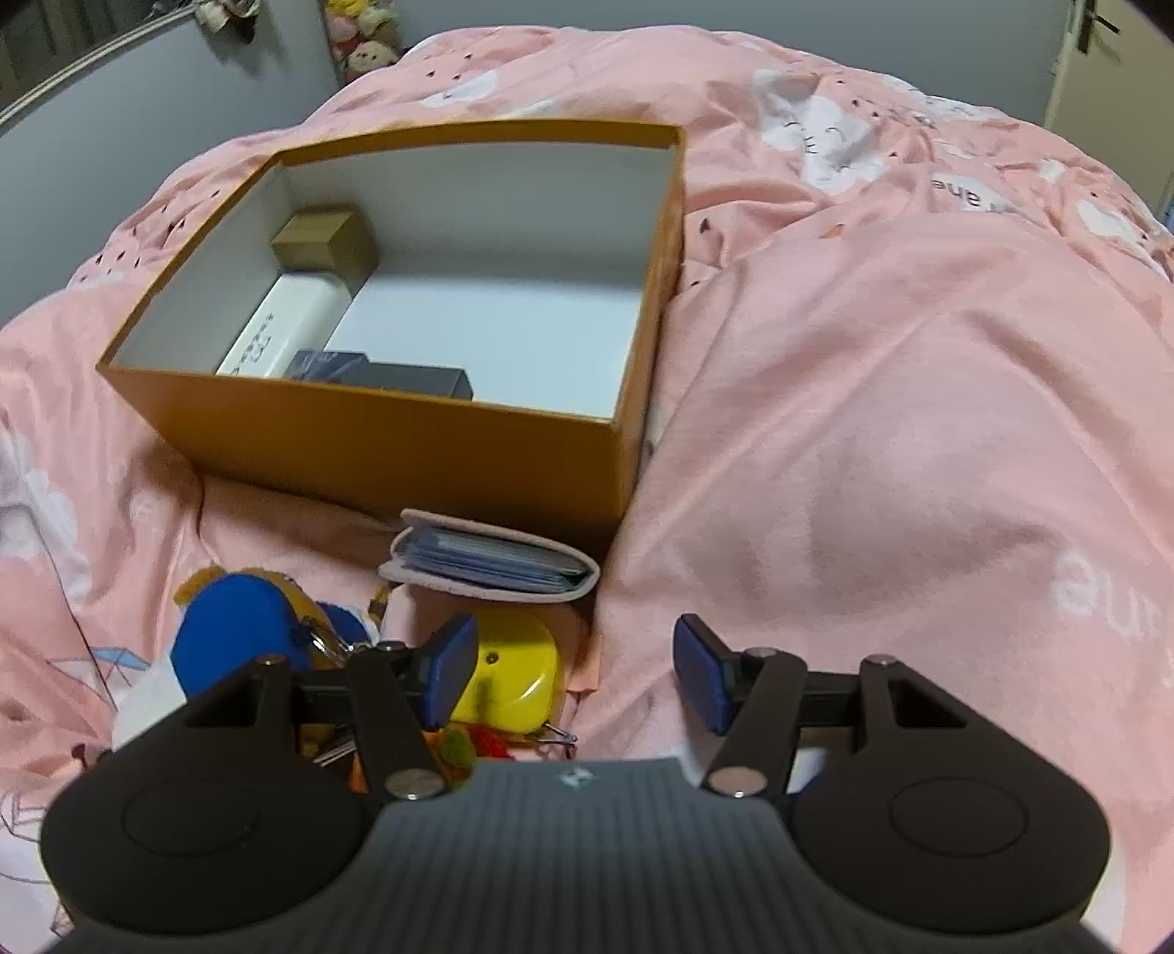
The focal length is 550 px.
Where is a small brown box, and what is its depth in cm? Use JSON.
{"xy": [323, 239], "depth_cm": 32.4}
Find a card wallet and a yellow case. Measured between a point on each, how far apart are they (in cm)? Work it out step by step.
Card wallet: at (492, 566), depth ≈ 18.0 cm
Yellow case: at (514, 683), depth ≈ 18.3 cm
Difference across the image ≈ 4.2 cm
Depth difference = 18.3 - 18.0 = 0.3 cm
Distance = √(difference across the image² + depth difference²) = √(4.2² + 0.3²) = 4.2 cm
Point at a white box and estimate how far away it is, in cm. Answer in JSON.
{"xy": [283, 327], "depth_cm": 32.6}
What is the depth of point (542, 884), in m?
0.040
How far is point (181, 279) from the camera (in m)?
0.262
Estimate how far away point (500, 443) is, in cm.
18.9
